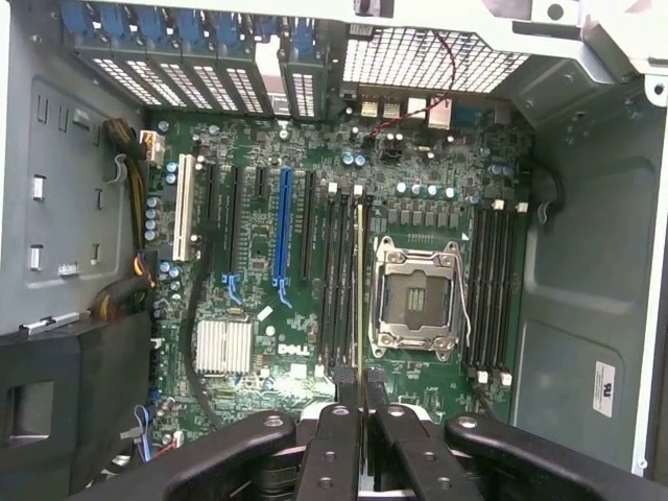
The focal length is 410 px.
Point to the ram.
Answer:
(360, 292)

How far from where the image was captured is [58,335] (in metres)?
0.23

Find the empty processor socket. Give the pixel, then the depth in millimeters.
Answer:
(418,296), 349 millimeters

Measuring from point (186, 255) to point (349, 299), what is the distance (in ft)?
0.46

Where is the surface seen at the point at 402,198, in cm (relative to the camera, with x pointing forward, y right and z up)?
(34.8, 5.9, 4.8)

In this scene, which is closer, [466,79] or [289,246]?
[466,79]

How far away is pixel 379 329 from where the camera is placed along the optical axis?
0.35 m

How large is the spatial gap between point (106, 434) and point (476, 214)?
0.32 meters

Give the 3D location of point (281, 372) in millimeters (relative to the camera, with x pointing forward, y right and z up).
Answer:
(350, -44, -99)

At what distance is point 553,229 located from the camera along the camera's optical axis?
12.66 inches

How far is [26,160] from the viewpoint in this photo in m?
0.21

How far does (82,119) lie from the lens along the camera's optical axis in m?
0.26

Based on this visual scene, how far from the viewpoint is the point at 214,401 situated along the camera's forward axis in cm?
35.0

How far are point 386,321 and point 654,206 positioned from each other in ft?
0.66

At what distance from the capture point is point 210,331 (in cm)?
34.3

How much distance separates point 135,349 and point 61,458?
0.09m

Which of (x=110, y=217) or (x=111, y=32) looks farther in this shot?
(x=110, y=217)

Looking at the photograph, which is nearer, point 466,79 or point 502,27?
point 502,27

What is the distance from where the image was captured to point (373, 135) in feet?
1.07
